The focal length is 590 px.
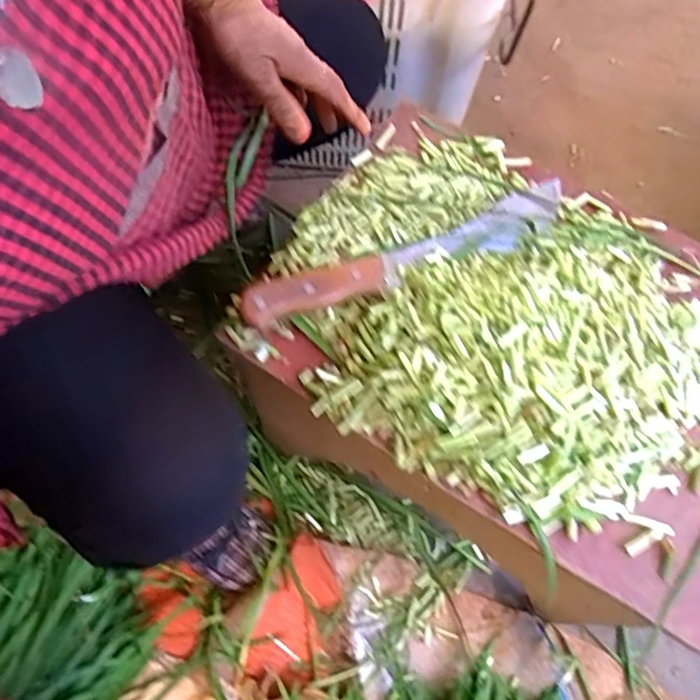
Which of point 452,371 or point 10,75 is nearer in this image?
point 10,75

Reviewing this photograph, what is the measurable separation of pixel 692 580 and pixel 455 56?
0.598 m

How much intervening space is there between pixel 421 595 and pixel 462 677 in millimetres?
97

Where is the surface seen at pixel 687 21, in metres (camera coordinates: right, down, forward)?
(0.585, -0.565, 1.044)

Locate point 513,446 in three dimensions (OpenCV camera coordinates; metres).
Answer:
(0.121, 0.071, 0.429)

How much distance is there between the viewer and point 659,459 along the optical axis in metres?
0.448

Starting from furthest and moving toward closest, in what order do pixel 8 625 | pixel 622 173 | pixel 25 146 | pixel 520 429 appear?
pixel 622 173 → pixel 8 625 → pixel 520 429 → pixel 25 146

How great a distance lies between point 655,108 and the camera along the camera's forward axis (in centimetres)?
100.5

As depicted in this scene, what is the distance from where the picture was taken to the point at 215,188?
1.892 feet

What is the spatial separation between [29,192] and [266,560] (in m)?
0.479

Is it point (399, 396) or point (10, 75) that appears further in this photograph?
point (399, 396)

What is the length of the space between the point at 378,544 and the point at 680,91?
903 millimetres

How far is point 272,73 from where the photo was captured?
496mm

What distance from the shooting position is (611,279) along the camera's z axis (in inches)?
19.95

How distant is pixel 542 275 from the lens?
489mm

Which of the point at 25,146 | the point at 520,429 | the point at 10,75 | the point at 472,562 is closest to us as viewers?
the point at 10,75

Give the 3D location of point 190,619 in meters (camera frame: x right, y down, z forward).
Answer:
(-0.179, 0.305, 0.657)

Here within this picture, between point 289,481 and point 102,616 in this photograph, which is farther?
point 289,481

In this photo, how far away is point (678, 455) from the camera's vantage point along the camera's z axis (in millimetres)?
453

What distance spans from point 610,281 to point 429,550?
1.258ft

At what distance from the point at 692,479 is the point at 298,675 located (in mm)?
450

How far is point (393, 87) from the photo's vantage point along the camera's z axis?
0.759m

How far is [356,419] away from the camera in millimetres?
454
